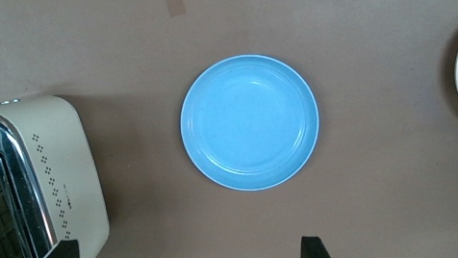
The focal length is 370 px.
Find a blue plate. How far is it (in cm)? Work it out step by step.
Location: (248, 111)
Endpoints: (181, 122), (318, 122)
Size in the image = 318 - 181 = 137 px
Real size: about 19.8 cm
Depth = focal length * real size / size in the image = 370 * 19.8 / 137 = 53.5 cm
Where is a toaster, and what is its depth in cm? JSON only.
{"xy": [15, 159], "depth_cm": 38.2}
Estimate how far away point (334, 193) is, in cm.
57.0
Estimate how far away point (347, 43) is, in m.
0.543
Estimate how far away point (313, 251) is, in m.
0.134
